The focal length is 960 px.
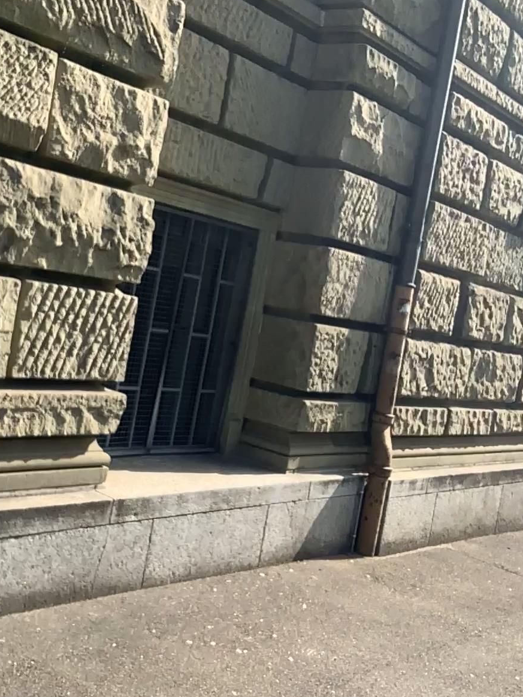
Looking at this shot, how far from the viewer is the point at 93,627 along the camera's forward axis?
14.4 ft

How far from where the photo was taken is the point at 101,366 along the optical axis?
4792 millimetres

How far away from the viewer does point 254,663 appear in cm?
445

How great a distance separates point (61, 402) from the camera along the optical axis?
4.58 m

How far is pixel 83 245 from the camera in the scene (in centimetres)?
451

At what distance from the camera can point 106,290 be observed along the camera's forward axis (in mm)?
4740

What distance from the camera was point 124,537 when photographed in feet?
16.0

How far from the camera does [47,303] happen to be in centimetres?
440
